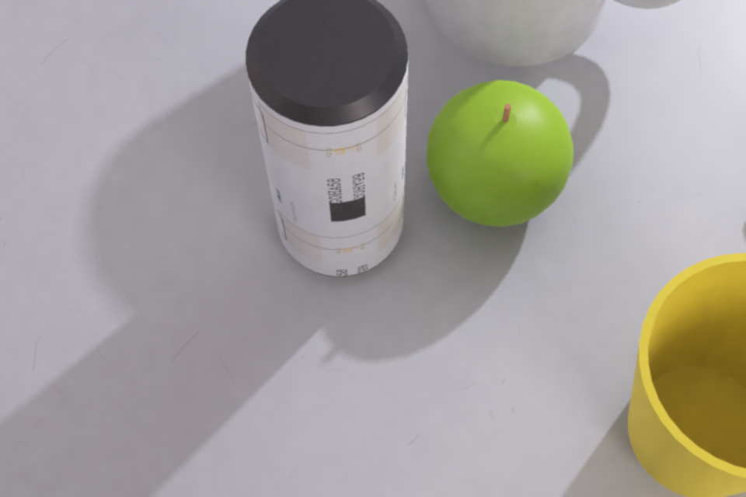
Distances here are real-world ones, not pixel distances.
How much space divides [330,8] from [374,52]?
23mm

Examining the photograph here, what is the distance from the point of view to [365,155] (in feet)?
1.300

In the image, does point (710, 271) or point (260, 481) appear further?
point (260, 481)

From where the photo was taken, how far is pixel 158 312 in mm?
485

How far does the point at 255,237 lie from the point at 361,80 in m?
0.142

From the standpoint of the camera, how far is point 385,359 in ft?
1.562

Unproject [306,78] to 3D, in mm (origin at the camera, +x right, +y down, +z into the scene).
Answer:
(-21, -54, 374)

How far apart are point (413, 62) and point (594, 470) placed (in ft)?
0.654

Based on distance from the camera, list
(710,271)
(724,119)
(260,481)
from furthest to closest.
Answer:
(724,119) > (260,481) > (710,271)

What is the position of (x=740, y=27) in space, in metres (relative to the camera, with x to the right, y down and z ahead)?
(0.169, -0.102, 0.539)

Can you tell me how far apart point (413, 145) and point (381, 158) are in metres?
0.112

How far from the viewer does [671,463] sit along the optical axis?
1.348ft

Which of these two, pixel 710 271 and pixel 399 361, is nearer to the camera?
pixel 710 271

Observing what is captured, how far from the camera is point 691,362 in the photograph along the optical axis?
1.531ft

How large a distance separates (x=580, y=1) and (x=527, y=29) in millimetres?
25

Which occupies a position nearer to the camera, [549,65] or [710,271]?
[710,271]

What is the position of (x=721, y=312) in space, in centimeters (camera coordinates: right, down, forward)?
(12.8, 2.4, 43.3)

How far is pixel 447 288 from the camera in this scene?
0.488 meters

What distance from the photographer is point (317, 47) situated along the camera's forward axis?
0.378 meters

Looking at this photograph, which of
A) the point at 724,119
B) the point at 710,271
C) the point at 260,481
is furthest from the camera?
the point at 724,119

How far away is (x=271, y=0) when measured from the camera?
0.548 meters

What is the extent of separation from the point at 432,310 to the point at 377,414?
5.0 centimetres

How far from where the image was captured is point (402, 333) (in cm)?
48.1
